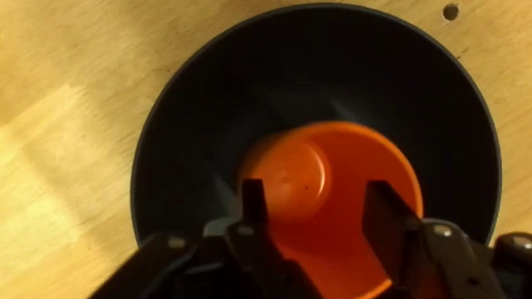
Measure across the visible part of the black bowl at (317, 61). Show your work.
Actual size ≈ 17.4 cm
Opposite edges: (146, 122), (492, 123)
Apparent size = √((492 - 146)² + (123 - 122)²) = 346 px
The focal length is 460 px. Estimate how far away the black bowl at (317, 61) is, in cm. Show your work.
Distance = focal length · actual size / apparent size = 460 · 17.4 / 346 = 23.1 cm
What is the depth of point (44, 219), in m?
0.276
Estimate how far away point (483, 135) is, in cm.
23.6
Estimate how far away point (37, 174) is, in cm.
27.1
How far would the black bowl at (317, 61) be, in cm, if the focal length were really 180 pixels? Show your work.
Distance = focal length · actual size / apparent size = 180 · 17.4 / 346 = 9.1 cm
